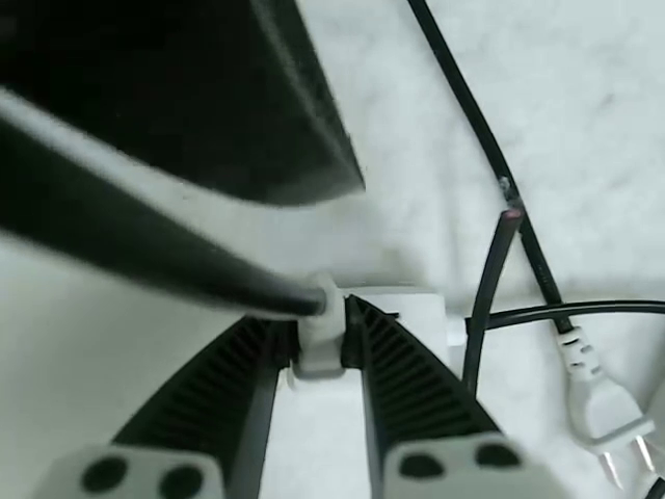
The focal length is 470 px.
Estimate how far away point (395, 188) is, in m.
0.134
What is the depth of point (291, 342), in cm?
12.3
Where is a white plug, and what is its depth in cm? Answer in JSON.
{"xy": [318, 355], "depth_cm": 12.4}
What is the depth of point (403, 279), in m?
0.138
